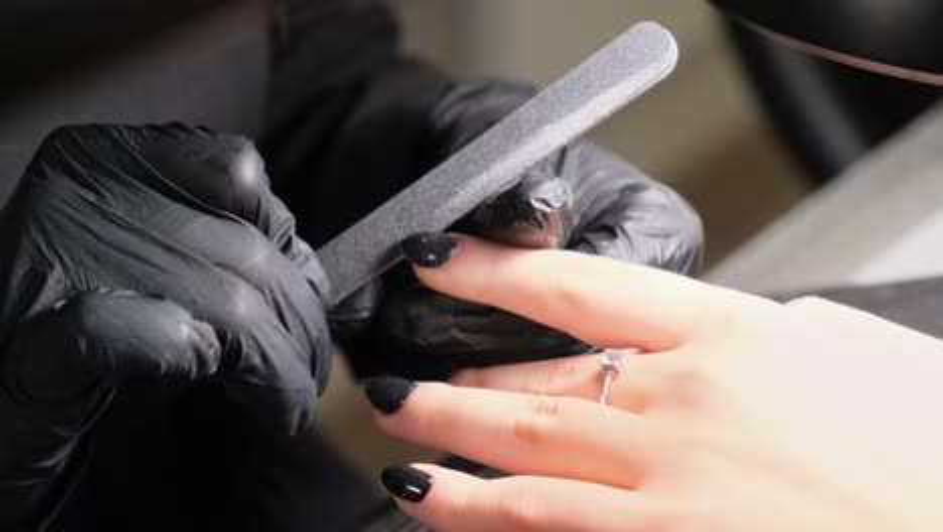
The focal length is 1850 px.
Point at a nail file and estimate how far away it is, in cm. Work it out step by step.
Location: (500, 156)
Edges: (327, 273), (669, 35)
Size in pixels = √((669 - 327)² + (273 - 35)²) = 417 px
Real size ≈ 12.5 cm
Depth = focal length × real size / size in pixels = 1850 × 12.5 / 417 = 55.5 cm
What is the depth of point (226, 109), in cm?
67.7
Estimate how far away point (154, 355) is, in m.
0.507
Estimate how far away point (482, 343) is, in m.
0.587
